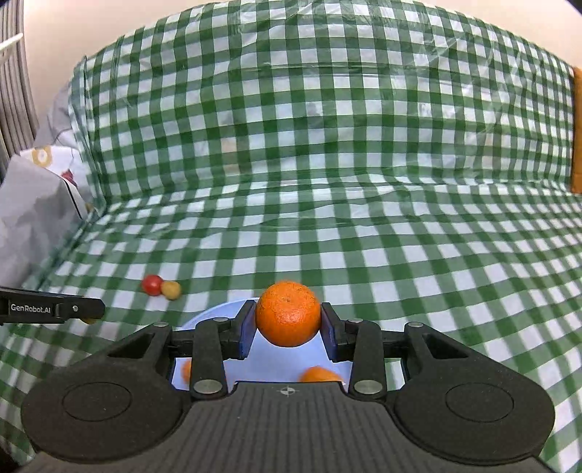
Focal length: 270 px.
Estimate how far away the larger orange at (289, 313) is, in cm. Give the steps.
True size ≈ 3.0 cm
Endpoints: (255, 313), (320, 313)
Apparent size = 320 − 255 = 65 px
Depth = focal length × true size / apparent size = 270 × 3.0 / 65 = 12.5 cm
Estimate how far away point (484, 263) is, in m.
0.33
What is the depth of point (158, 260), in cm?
40.2
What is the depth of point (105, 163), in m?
0.53
